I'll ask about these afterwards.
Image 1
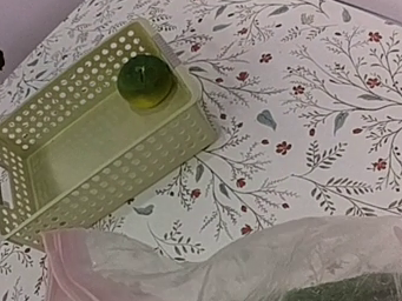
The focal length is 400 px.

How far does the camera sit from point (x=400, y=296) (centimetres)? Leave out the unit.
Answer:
27.4
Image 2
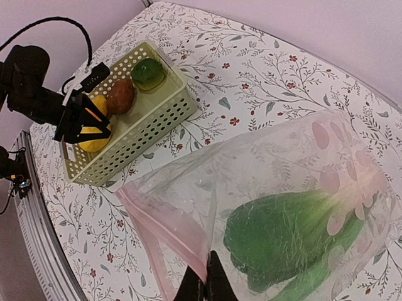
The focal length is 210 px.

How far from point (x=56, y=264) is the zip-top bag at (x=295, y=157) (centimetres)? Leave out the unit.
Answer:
57.3
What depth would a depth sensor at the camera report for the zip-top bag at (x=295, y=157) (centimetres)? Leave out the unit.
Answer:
34.1
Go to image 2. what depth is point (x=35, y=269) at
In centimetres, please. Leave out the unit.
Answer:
39.0
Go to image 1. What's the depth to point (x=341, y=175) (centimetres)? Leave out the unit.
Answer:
39.3
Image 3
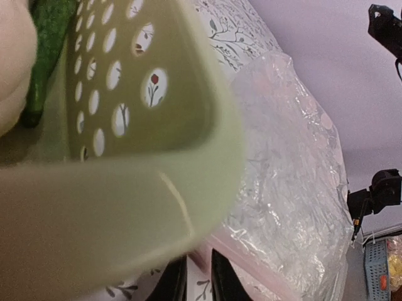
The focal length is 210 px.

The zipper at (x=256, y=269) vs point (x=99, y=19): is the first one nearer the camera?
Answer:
no
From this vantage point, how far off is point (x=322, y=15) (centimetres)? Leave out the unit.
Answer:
50.2
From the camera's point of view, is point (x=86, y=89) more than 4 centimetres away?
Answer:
yes
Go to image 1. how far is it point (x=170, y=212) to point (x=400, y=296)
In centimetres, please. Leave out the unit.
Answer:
26.4
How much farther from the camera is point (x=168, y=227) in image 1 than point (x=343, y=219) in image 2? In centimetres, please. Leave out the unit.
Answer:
17.4
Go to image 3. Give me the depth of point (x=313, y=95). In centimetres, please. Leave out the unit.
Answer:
59.2
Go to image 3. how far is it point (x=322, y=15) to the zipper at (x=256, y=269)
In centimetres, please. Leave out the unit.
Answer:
70.5
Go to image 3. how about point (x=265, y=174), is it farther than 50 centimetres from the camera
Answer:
no
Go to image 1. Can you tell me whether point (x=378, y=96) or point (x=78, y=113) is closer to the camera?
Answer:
point (x=378, y=96)
